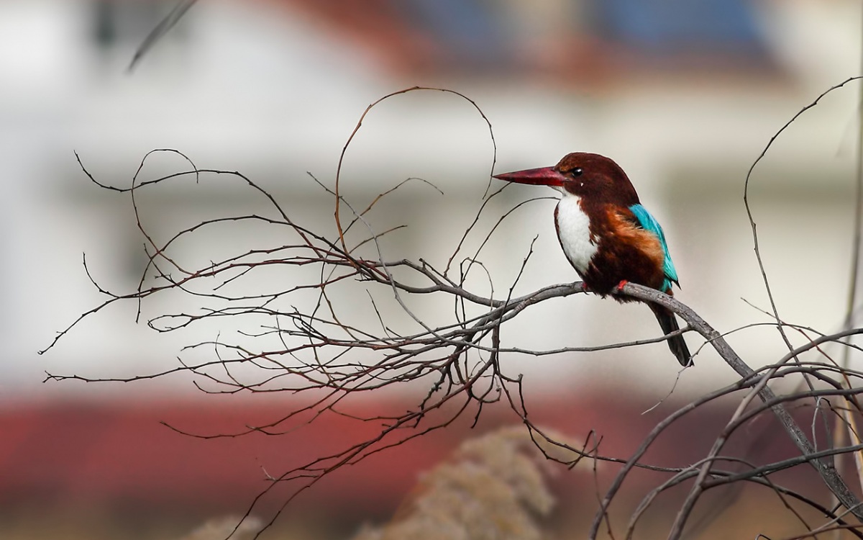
Input: I'm about to grab the white-throated kingfisher at (608, 232). How wide is it?
Output: 79 mm
Input: From the camera, how far is the white-throated kingfisher at (608, 232)?
Output: 1145 mm
